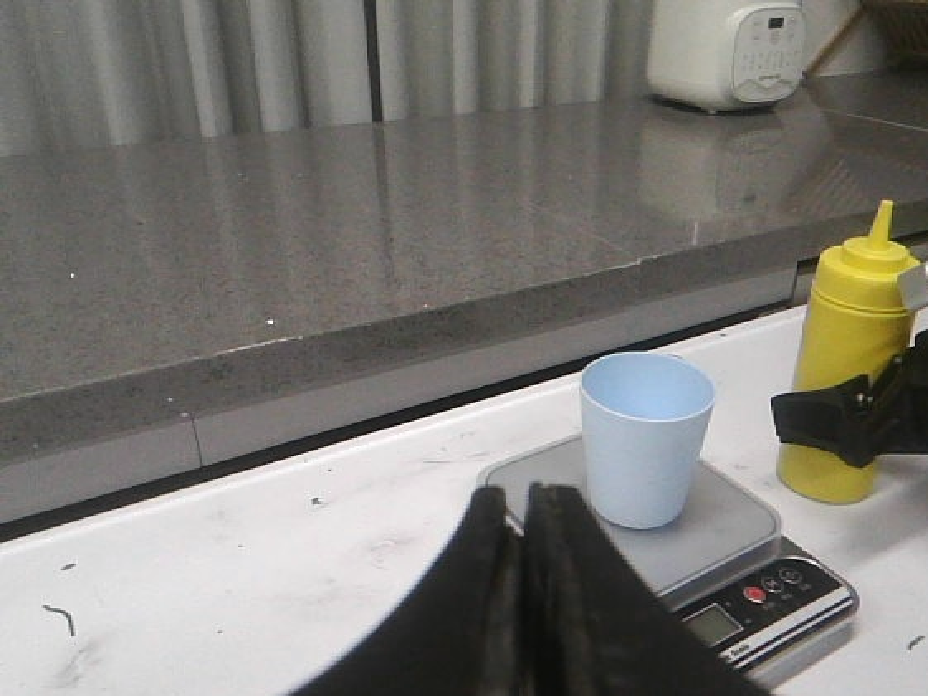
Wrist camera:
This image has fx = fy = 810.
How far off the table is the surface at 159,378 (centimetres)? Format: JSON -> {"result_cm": 8.9}
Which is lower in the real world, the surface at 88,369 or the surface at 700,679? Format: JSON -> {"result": "surface at 88,369"}
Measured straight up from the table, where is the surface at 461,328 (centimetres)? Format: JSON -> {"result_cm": 7.3}
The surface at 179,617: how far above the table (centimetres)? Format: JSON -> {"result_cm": 0.0}
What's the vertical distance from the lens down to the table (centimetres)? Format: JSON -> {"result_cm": 34.5}
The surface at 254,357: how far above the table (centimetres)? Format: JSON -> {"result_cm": 8.8}
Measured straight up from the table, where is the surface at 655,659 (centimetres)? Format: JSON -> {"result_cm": 28.6}
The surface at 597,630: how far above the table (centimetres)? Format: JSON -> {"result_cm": 28.5}
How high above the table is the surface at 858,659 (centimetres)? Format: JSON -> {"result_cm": 0.0}
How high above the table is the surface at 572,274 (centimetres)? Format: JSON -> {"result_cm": 9.5}
